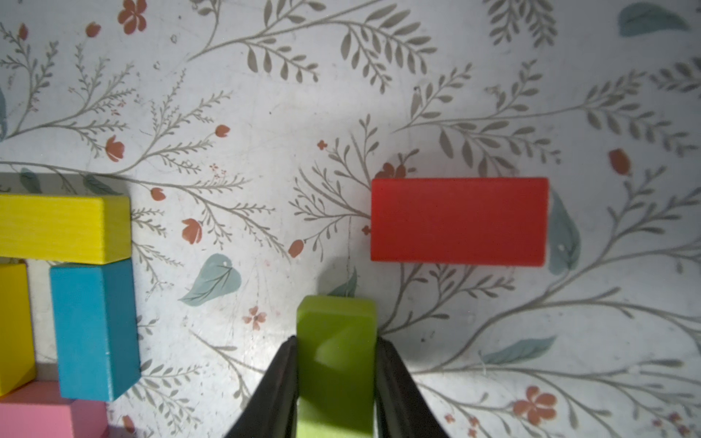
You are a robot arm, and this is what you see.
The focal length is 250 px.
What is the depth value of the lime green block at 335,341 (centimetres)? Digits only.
8.9
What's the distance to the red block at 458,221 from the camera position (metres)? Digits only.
0.087
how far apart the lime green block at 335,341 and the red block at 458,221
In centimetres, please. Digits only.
6.0
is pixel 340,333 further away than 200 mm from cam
No
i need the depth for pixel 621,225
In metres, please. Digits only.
0.094
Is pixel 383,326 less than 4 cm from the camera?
No
